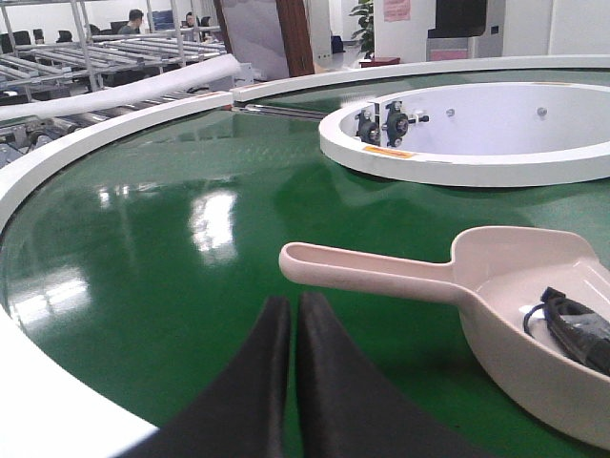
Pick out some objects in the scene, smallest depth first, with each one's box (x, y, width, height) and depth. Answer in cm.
1. black plastic object: [541, 287, 69, 88]; 32.3 cm
2. pink pan: [279, 226, 331, 223]; 42.3 cm
3. black plastic object: [356, 110, 24, 36]; 101.0 cm
4. black plastic object: [386, 101, 24, 46]; 108.8 cm

